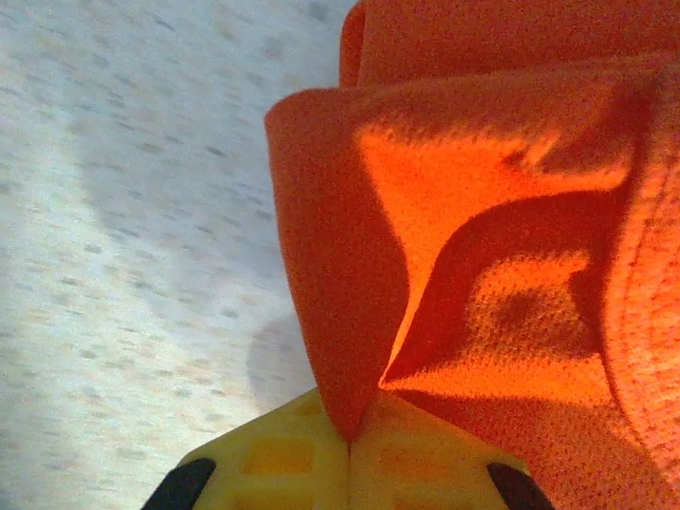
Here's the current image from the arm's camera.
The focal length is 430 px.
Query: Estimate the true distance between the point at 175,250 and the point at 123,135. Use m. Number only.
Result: 0.039
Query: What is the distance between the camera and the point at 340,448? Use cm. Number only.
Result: 6.6
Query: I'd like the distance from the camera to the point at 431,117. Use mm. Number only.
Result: 84
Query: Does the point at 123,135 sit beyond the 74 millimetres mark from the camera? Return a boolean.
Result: true
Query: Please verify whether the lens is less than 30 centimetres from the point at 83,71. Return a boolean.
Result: true
